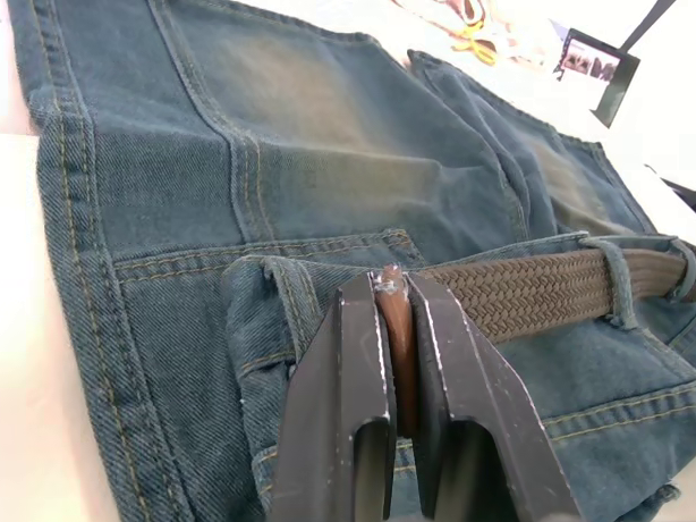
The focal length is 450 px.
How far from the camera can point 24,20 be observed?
207mm

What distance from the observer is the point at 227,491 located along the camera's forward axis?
0.115 meters

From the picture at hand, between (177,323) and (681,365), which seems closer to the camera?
(177,323)

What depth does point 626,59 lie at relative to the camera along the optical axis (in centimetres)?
103.7

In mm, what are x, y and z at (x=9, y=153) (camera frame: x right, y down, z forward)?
(-120, -38, 159)

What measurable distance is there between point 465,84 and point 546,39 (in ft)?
1.308

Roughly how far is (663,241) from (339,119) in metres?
0.219

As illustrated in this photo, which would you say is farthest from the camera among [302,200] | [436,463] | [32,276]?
[302,200]

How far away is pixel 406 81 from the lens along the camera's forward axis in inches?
14.34

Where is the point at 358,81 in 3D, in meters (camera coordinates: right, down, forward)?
(0.008, -0.136, 0.339)

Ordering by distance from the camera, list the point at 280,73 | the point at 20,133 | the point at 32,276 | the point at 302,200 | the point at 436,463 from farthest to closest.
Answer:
the point at 280,73
the point at 302,200
the point at 20,133
the point at 32,276
the point at 436,463

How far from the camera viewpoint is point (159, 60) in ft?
0.781

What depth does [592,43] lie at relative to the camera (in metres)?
0.953

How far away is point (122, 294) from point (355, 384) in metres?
0.104

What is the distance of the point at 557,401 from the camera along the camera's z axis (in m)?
0.184

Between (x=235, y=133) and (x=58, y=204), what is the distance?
0.095 metres

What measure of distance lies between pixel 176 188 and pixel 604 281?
205 mm

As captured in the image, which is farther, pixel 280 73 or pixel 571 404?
pixel 280 73

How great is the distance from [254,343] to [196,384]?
2.1cm

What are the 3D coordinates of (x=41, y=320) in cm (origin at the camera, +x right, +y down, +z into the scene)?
(-8.7, 1.7, 12.7)

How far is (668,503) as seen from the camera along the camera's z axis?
19.7 centimetres

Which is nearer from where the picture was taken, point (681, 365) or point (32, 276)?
point (32, 276)

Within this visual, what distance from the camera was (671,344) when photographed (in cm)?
27.2
